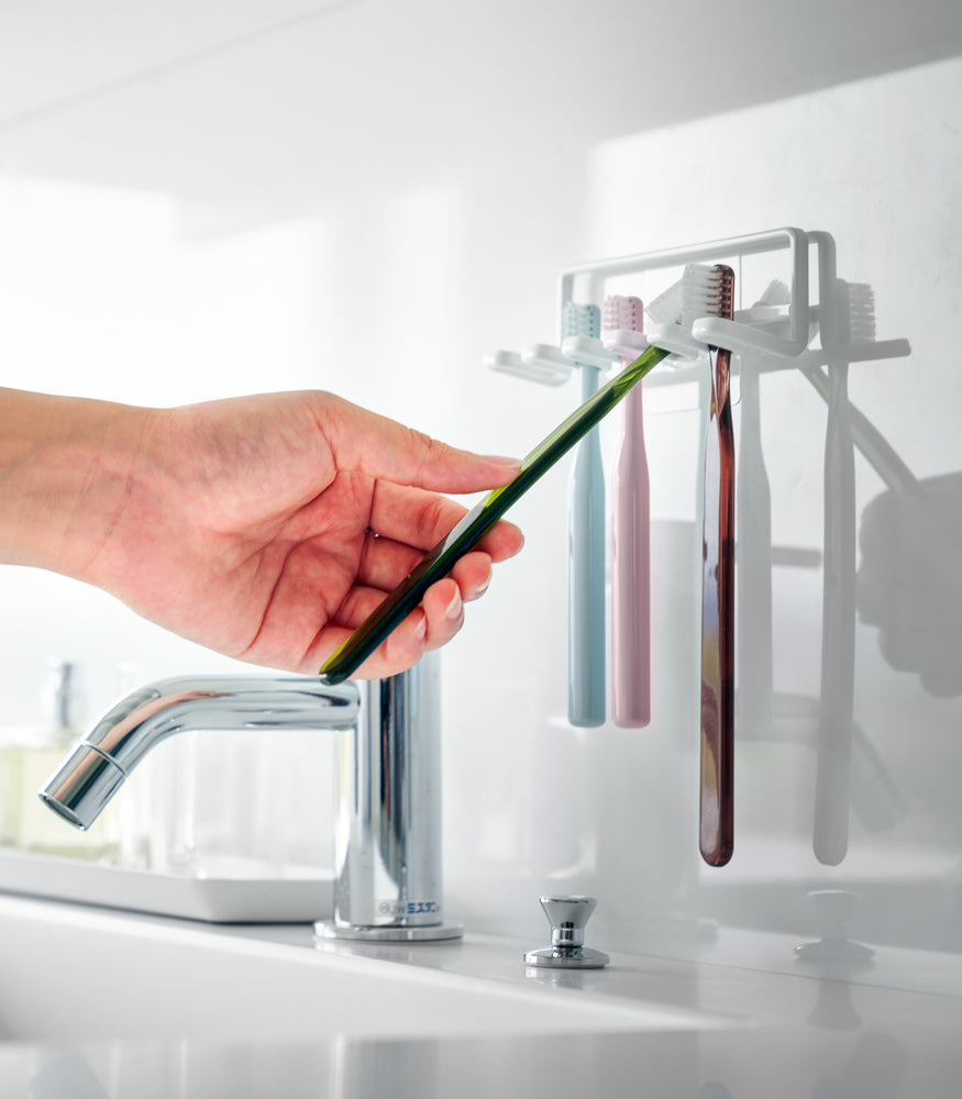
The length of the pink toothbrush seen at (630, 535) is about 15 cm.
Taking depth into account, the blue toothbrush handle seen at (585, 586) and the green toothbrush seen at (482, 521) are 11 cm apart.
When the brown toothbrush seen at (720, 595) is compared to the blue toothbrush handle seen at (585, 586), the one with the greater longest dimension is the brown toothbrush.
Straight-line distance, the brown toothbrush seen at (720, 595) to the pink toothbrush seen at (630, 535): 6 cm.
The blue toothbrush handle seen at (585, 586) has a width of 1 cm.
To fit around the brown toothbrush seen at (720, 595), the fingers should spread 1 cm.
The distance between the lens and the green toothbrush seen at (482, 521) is 61 cm.
